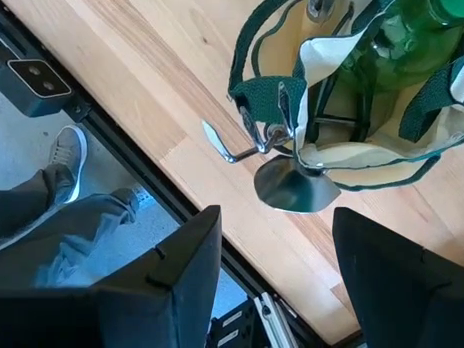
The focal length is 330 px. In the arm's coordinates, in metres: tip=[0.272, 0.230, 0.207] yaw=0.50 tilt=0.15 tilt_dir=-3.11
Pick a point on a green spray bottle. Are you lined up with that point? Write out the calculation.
Green spray bottle: pixel (402, 48)
Spot straight below the gripper: (288, 161)
Gap right in the image ≈ 0.069 m
Gap up in the image ≈ 0.062 m
Image right, in the arm's axes = (cos(yaw), sin(yaw)) = (cos(0.50), sin(0.50)) = (0.878, 0.479)
Image up, in the arm's axes = (-sin(yaw), cos(yaw)) = (-0.479, 0.878)
Move = gap right · image right + gap up · image up = 0.069 · (0.878, 0.479) + 0.062 · (-0.479, 0.878) = (0.031, 0.087) m
Goal = tip + move = (0.272, 0.230) + (0.031, 0.087) = (0.303, 0.317) m
Length of the move = √(0.031² + 0.087²) = 0.092 m
Lined up (within 0.02 m)? 0.092 ≥ 0.02, so no
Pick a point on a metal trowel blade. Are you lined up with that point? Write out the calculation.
Metal trowel blade: pixel (297, 183)
Spot straight below the gripper: (288, 161)
Gap right in the image ≈ 0.006 m
Gap up in the image ≈ -0.010 m
Image right, in the arm's axes = (cos(yaw), sin(yaw)) = (cos(0.50), sin(0.50)) = (0.878, 0.479)
Image up, in the arm's axes = (-sin(yaw), cos(yaw)) = (-0.479, 0.878)
Move = gap right · image right + gap up · image up = 0.006 · (0.878, 0.479) + (-0.010) · (-0.479, 0.878) = (0.010, -0.006) m
Goal = tip + move = (0.272, 0.230) + (0.010, -0.006) = (0.282, 0.224) m
Length of the move = √(0.010² + (-0.006)²) = 0.012 m
Lined up (within 0.02 m)? 0.012 < 0.02, so yes
